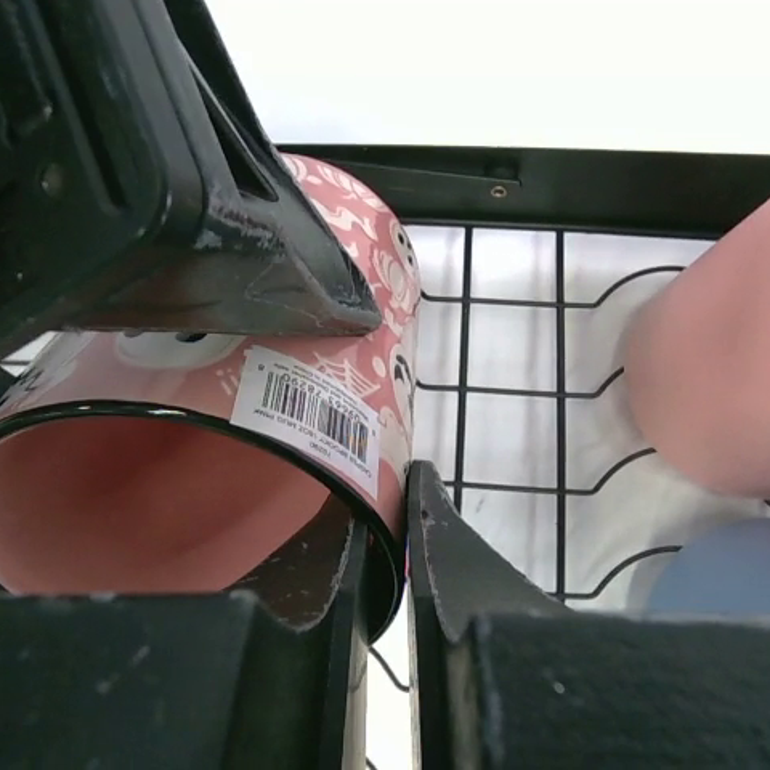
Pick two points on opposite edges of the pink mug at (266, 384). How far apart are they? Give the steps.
True span: about 7.3 cm
Opposite edges: (32, 363), (412, 398)
Apparent span = sqrt((412 - 32)^2 + (398 - 363)^2) = 382 px
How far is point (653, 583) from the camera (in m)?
0.213
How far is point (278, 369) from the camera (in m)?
0.108
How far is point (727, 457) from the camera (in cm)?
19.2
